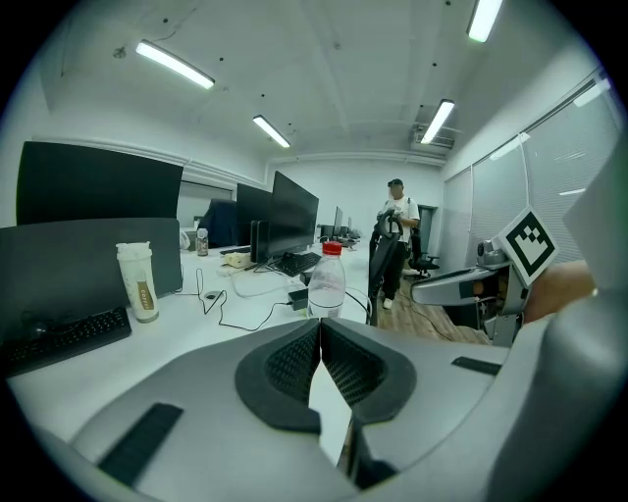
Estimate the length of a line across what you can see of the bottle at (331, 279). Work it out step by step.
Actual size: about 5.8 cm
Edge pixels: (310, 279), (344, 279)
Apparent size = 344 - 310 = 34 px
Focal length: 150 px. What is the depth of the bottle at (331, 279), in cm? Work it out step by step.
Distance = focal length * actual size / apparent size = 150 * 5.8 / 34 = 25.6 cm
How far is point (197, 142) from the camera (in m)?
2.016
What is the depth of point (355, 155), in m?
3.262
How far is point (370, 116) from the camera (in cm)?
232.8
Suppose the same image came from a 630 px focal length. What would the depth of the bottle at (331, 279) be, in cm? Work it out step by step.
Distance = focal length * actual size / apparent size = 630 * 5.8 / 34 = 107.5 cm
